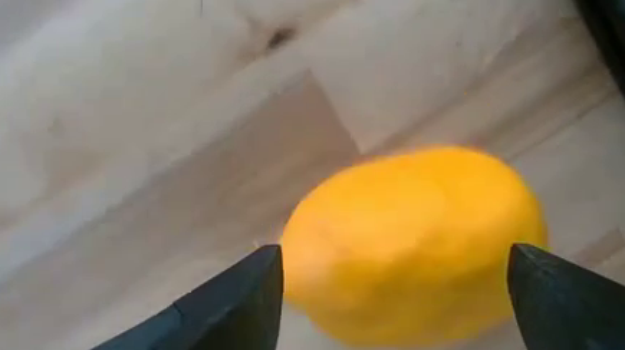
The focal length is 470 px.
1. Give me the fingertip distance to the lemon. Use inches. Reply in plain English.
Distance is 0.9 inches.
